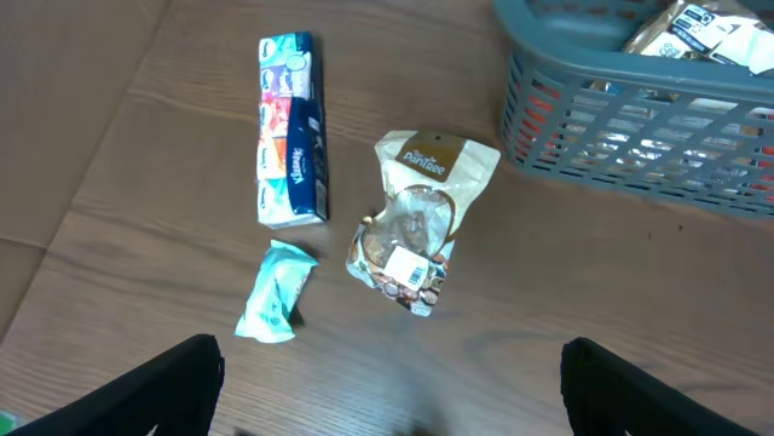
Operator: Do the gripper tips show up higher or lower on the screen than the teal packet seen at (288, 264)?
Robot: lower
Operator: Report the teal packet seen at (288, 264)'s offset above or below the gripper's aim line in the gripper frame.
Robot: 17.9 centimetres down
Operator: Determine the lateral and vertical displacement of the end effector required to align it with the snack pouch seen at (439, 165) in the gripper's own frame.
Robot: 5.9 centimetres to the right; 7.7 centimetres down
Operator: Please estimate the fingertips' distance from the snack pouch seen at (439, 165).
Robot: 39.1 centimetres
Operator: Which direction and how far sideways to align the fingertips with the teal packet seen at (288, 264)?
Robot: 11.9 centimetres to the left
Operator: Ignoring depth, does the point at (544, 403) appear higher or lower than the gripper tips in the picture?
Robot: lower
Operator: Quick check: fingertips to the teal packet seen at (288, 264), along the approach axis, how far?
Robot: 31.8 centimetres
